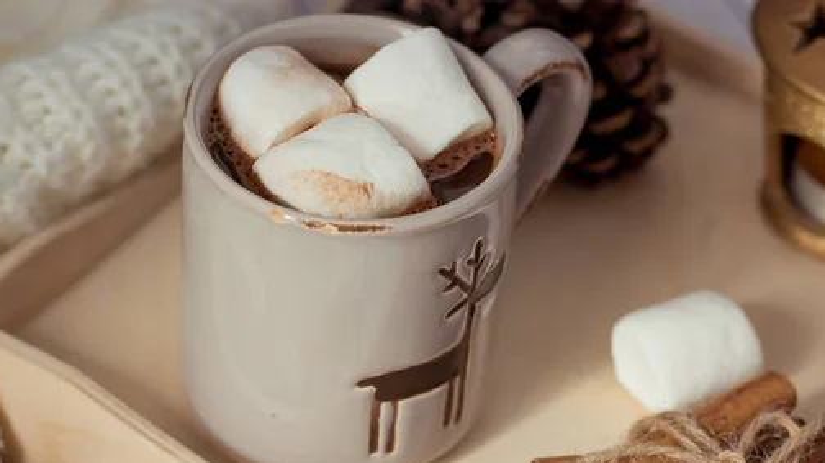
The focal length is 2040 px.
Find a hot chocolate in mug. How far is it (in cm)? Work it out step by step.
Position in the image: (360, 287)
Opposite edges: (243, 454), (524, 31)
Size in pixels = √((524 − 243)² + (454 − 31)²) = 508 px
Physical size ≈ 12.4 cm
Depth = focal length × physical size ÷ size in pixels = 2040 × 12.4 ÷ 508 = 49.8 cm
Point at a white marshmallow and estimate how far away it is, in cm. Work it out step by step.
Position in the image: (344, 170)
Opposite edges: (256, 162), (426, 180)
Size in pixels = √((426 − 256)² + (180 − 162)²) = 171 px
Physical size ≈ 4.0 cm
Depth = focal length × physical size ÷ size in pixels = 2040 × 4.0 ÷ 171 = 47.7 cm
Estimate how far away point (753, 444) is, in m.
0.52
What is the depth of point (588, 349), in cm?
58.1
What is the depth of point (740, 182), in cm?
64.6
